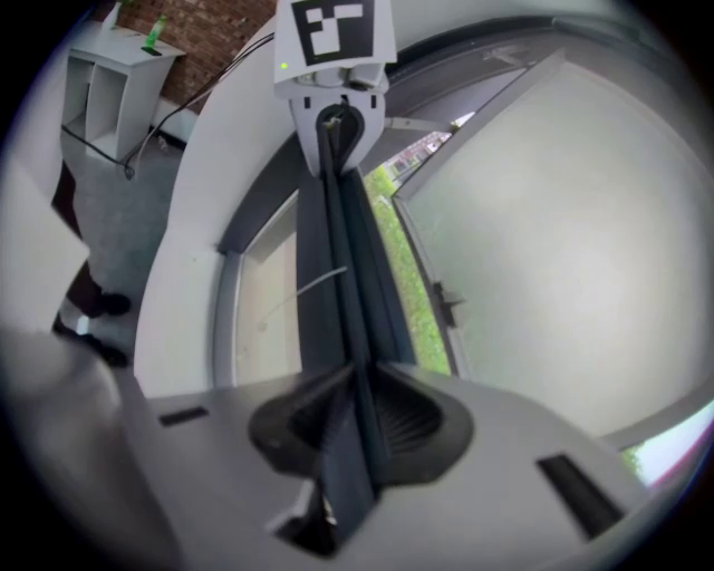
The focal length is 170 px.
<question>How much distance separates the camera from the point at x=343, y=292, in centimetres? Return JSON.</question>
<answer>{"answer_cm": 14.2}</answer>
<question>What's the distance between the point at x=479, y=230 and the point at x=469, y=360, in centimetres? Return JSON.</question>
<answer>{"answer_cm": 31.2}</answer>
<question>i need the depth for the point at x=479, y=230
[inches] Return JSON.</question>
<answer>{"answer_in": 13.7}</answer>
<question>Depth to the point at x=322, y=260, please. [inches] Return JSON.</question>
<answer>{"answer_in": 6.1}</answer>
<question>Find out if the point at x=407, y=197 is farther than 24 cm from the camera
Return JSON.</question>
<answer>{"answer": true}</answer>
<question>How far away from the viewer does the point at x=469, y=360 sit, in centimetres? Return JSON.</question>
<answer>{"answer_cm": 33.0}</answer>
